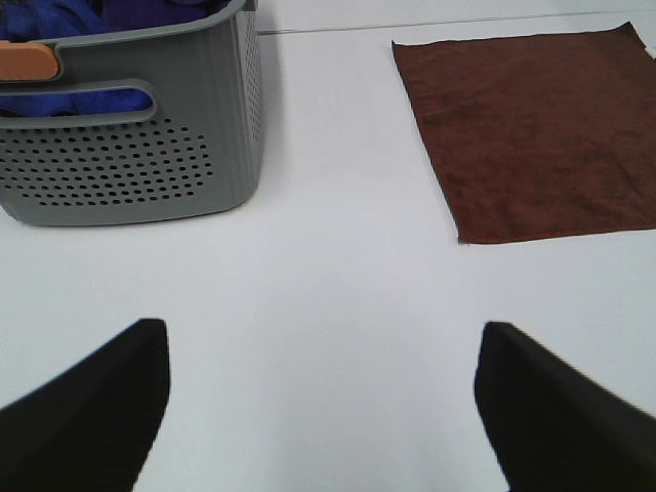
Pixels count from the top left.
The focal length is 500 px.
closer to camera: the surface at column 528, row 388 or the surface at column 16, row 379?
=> surface at column 528, row 388
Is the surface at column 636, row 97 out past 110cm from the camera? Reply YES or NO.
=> NO.
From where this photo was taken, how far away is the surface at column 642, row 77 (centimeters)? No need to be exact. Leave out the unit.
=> 62
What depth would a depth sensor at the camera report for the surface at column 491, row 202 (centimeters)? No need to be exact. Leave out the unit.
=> 49
